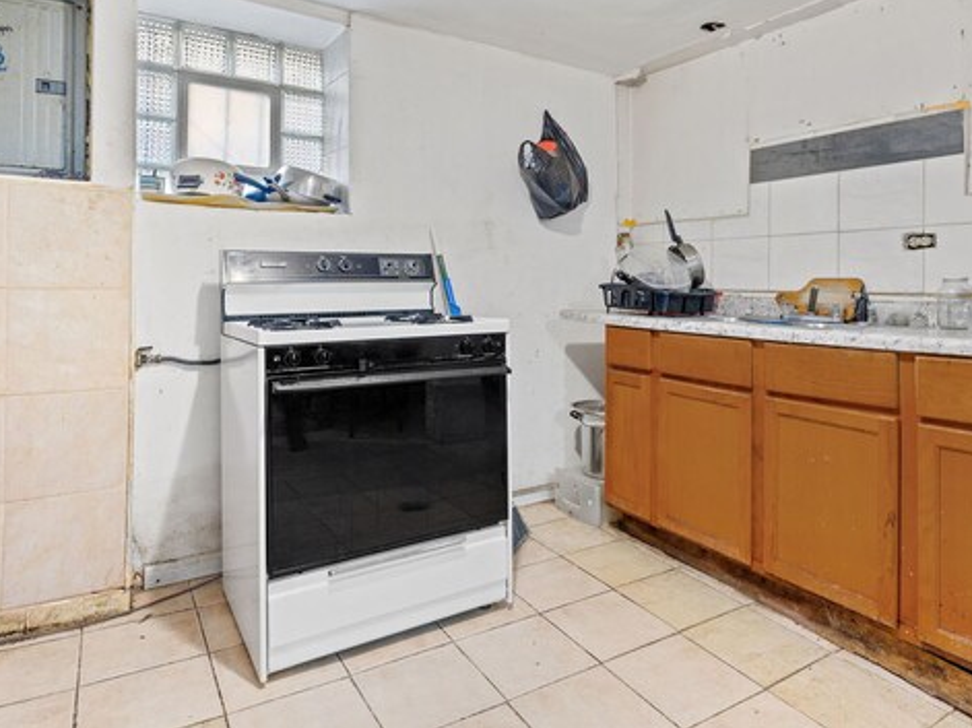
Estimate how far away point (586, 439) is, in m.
2.938
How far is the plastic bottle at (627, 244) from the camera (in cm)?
341.6
